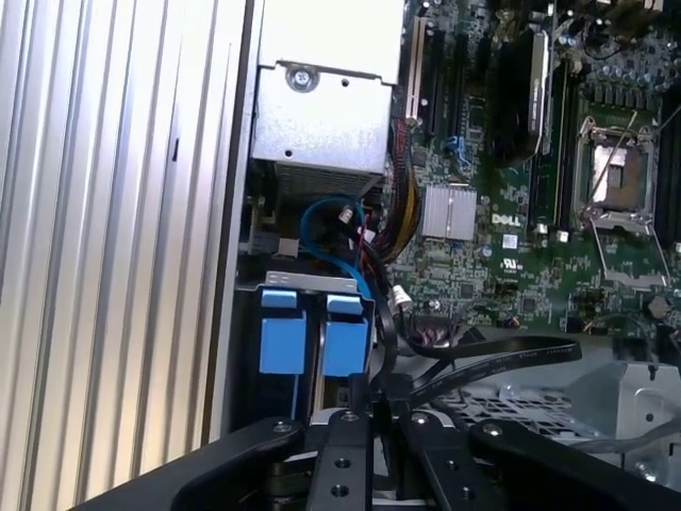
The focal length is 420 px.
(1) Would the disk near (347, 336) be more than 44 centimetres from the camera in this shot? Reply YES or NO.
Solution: NO.
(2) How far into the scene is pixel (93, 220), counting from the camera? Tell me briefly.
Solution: Depth: 33.4 centimetres.
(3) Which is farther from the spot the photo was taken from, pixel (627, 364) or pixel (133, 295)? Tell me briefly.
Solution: Pixel (133, 295).
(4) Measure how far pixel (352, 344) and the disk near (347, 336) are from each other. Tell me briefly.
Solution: ~0.5 centimetres
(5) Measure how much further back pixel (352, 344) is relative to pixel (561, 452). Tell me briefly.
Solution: About 10.2 centimetres further away.
